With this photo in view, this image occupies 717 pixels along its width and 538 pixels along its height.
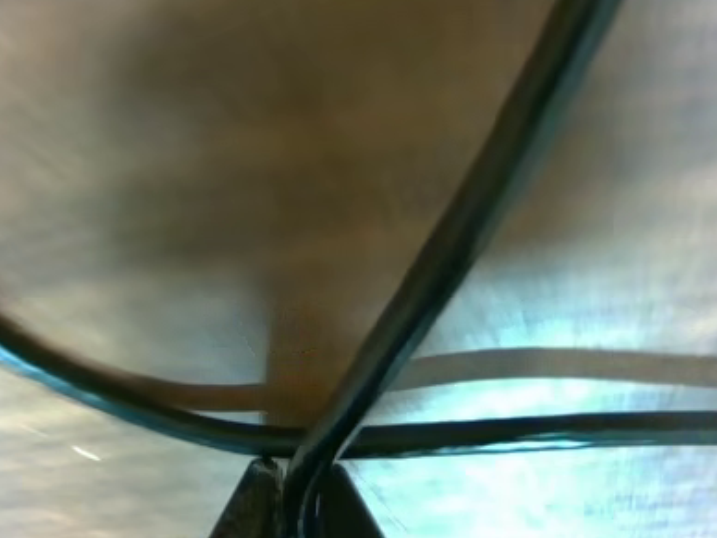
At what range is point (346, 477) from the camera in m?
0.086

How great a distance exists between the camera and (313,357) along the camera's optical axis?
3.57 inches

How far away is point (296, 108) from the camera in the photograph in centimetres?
7.4

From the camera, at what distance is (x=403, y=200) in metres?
0.079

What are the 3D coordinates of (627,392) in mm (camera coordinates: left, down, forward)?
(-40, 18, 92)

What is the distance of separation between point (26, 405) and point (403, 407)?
0.209 feet

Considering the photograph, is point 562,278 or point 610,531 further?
point 610,531

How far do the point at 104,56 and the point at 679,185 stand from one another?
0.073 meters

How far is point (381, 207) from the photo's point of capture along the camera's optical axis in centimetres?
7.9

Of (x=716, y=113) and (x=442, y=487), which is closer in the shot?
(x=716, y=113)

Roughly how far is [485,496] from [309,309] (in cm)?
4.6

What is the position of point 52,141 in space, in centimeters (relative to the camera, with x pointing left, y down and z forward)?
(4.1, -1.7, 7.7)

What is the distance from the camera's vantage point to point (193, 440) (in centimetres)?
9.8

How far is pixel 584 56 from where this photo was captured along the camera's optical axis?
0.070 metres

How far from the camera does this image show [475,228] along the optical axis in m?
0.080

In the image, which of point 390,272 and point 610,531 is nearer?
point 390,272

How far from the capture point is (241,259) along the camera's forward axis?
8.4cm

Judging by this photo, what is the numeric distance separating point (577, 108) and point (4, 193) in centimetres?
7.6

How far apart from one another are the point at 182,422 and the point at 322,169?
0.049 meters

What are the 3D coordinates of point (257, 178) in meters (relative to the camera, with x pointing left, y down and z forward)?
(0.013, -0.012, 0.078)
